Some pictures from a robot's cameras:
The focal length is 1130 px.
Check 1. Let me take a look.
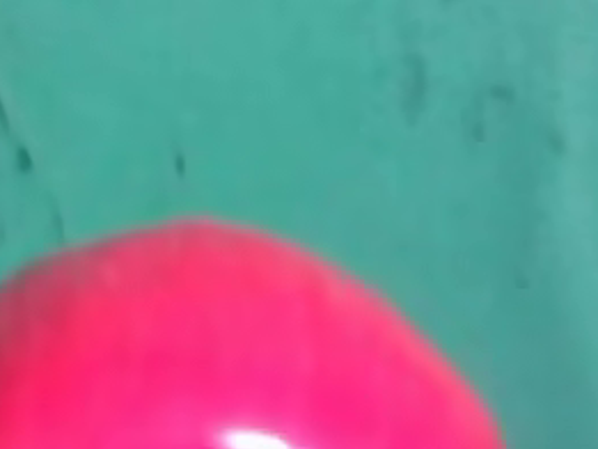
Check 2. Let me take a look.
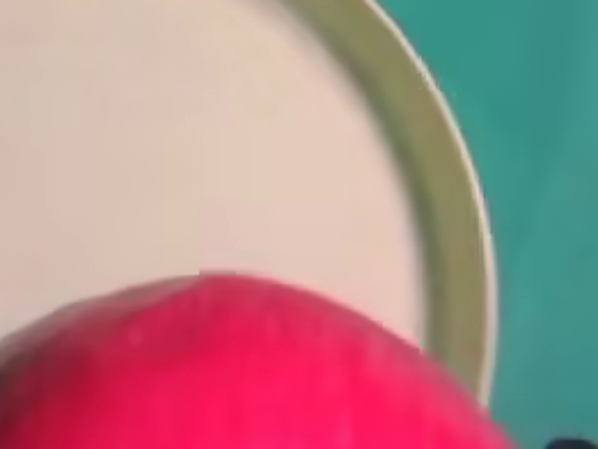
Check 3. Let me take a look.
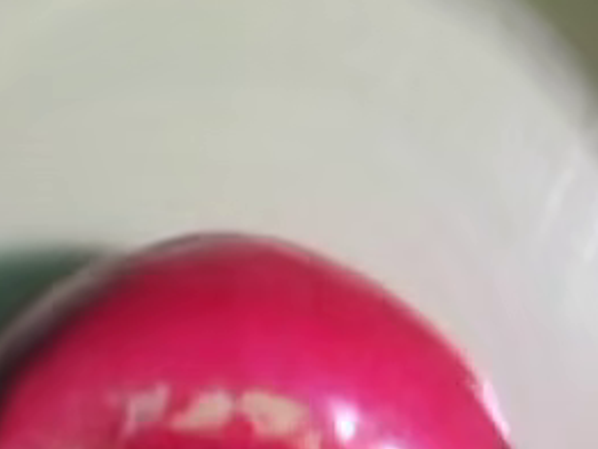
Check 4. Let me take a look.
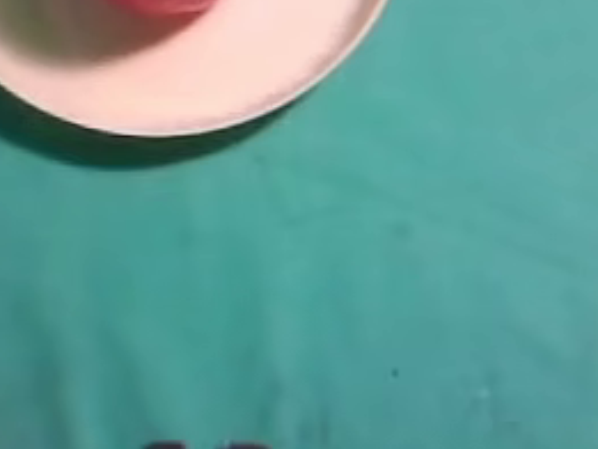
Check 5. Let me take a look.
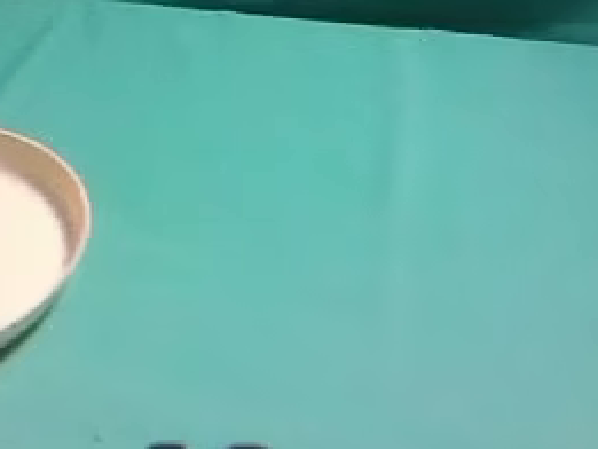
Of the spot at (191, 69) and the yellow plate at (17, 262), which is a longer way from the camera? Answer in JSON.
{"answer": "spot at (191, 69)"}
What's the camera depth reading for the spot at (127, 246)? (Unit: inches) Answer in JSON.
{"answer_in": 21.0}
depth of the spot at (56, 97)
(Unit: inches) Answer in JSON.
{"answer_in": 25.0}
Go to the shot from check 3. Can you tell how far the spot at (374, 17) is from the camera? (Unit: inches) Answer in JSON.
{"answer_in": 7.4}
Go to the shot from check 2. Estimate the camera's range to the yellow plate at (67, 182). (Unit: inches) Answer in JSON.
{"answer_in": 10.4}
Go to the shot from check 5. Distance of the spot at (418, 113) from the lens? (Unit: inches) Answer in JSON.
{"answer_in": 25.9}
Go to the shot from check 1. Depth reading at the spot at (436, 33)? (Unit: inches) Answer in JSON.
{"answer_in": 5.8}
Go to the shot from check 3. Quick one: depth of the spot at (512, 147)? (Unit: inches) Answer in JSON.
{"answer_in": 7.5}
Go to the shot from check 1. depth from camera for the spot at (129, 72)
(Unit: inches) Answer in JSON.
{"answer_in": 5.6}
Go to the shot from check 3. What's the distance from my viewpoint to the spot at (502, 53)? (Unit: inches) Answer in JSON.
{"answer_in": 7.5}
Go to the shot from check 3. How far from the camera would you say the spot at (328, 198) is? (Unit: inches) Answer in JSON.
{"answer_in": 7.4}
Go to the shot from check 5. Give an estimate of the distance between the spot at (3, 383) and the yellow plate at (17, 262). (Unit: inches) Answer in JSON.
{"answer_in": 3.0}
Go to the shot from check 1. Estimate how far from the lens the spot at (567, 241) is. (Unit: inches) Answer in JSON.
{"answer_in": 6.1}
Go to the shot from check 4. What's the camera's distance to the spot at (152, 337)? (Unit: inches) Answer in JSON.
{"answer_in": 15.7}
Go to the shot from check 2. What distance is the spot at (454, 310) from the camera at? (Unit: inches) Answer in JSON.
{"answer_in": 10.4}
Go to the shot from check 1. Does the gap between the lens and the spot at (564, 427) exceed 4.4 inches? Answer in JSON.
{"answer": true}
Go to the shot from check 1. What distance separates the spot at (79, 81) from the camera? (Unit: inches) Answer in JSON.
{"answer_in": 5.6}
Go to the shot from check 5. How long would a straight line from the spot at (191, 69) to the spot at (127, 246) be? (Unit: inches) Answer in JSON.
{"answer_in": 6.8}
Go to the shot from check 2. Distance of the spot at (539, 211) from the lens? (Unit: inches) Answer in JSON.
{"answer_in": 10.8}
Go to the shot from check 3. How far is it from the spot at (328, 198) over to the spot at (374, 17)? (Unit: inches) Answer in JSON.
{"answer_in": 1.2}
